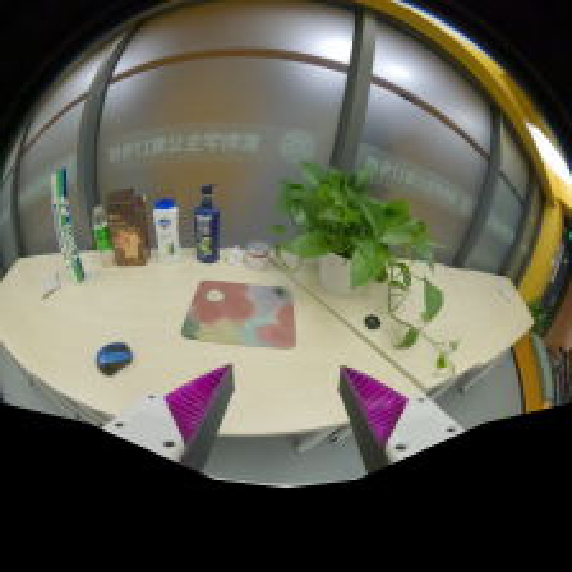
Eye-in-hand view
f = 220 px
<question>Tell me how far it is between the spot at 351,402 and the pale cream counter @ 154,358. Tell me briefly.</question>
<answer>Looks like 0.408 m.</answer>
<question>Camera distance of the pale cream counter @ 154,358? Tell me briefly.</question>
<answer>Close to 0.377 m.</answer>
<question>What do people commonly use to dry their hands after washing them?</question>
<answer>A towel</answer>
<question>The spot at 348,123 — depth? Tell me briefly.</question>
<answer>Somewhere near 0.561 m.</answer>
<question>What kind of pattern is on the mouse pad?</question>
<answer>It has a soft pattern of large pinkish-red, flower-like blotches.</answer>
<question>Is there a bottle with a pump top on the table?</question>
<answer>Yes, a dark blue bottle with a pump top stands near the back of the table.</answer>
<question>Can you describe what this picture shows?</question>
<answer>A gripper with two purple-lined fingers reaches toward a pale wooden table holding a mouse, a mouse pad, several bottles and a leafy potted plant, with frosted glass panels behind.</answer>
